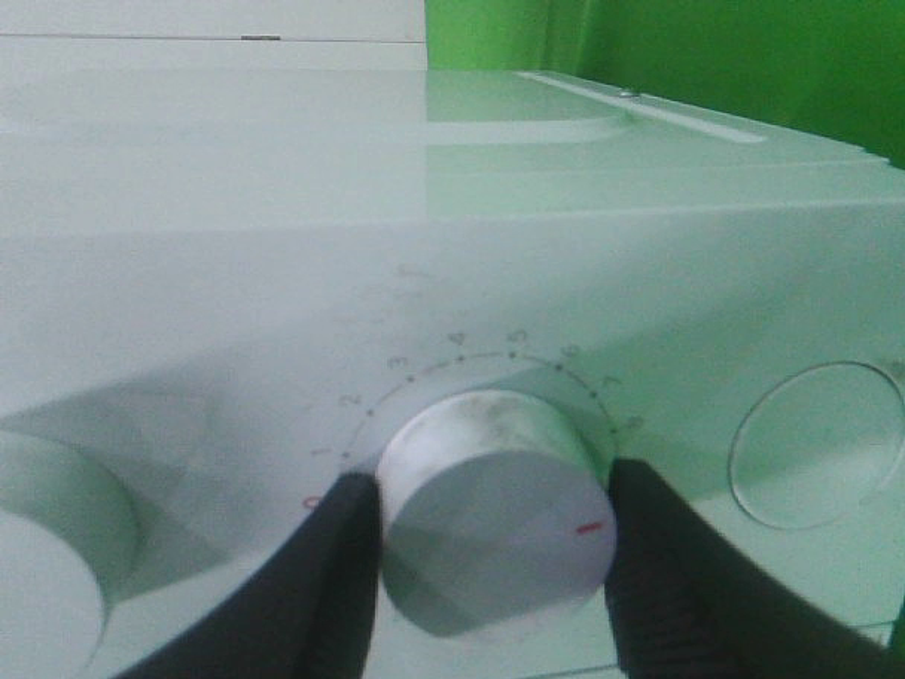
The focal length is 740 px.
Would you disagree or agree with calling it a mistake to say the round button at column 819, row 445 is right of the gripper from the camera's view? Answer: disagree
Which direction, left or right, would the round button at column 819, row 445 travel in this view if relocated to the gripper's other side? Answer: left
